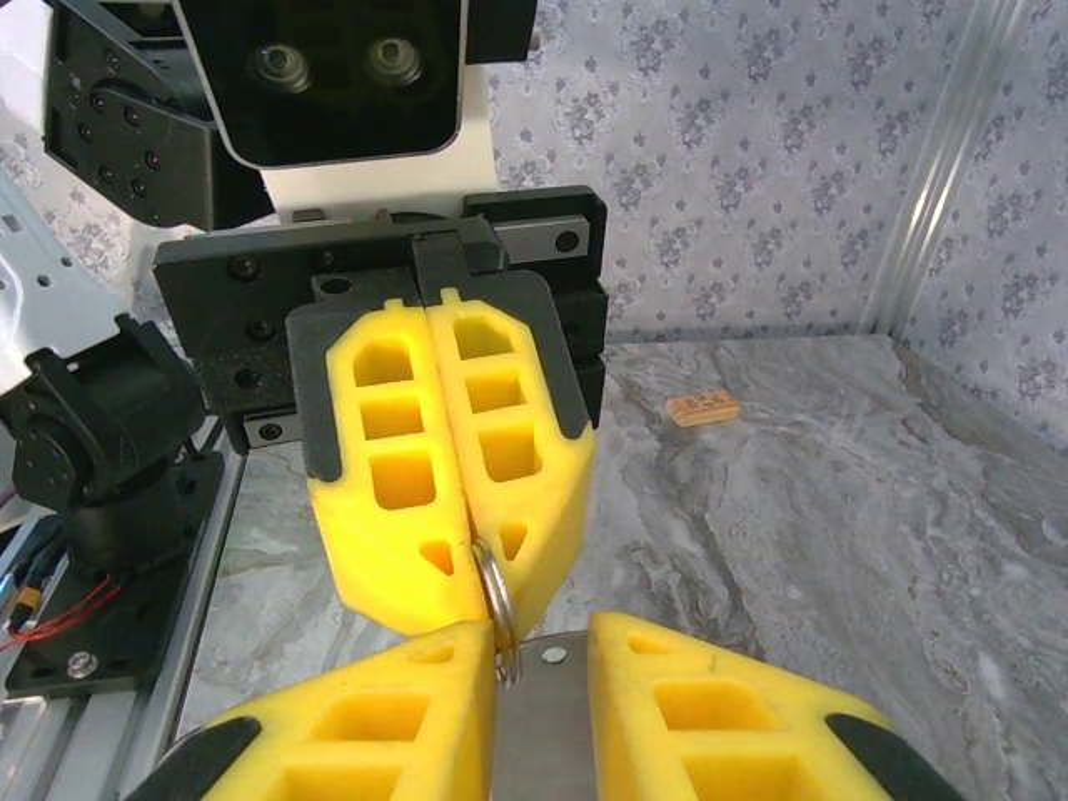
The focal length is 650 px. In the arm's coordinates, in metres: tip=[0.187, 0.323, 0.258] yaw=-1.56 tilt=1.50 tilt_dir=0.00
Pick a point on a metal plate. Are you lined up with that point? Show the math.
Metal plate: at (543, 750)
Going straight down, the gripper lands: below the image
Error right in the image ≈ 0.020 m
Error up in the image ≈ 0.131 m
Image right, in the arm's axes = (cos(yaw), sin(yaw)) = (cos(-1.56), sin(-1.56)) = (0.011, -1.000)
Image up, in the arm's axes = (-sin(yaw), cos(yaw)) = (1.000, 0.011)
Move = error right * image right + error up * image up = 0.020 * (0.011, -1.000) + 0.131 * (1.000, 0.011) = (0.131, -0.019) m
New position = tip + move = (0.187, 0.323) + (0.131, -0.019) = (0.318, 0.304) m
Distance to move = sqrt(0.131^2 + (-0.019)^2) = 0.132 m
Lined up (within 0.02 m)? 0.132 >= 0.02, so no
